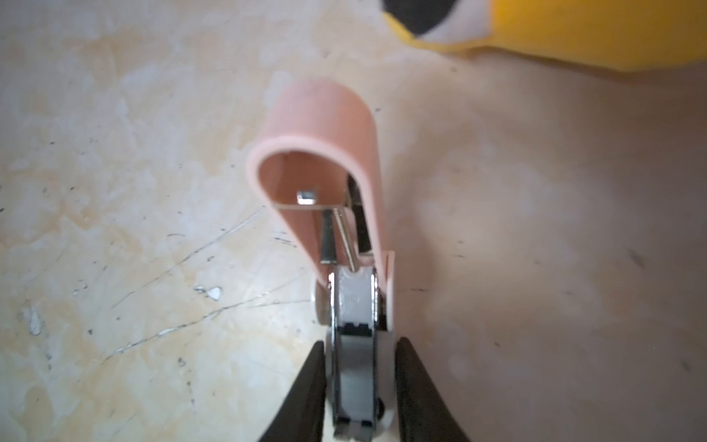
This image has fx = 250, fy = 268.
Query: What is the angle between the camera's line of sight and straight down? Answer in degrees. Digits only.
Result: 13
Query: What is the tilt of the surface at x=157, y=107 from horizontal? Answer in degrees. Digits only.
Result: 0
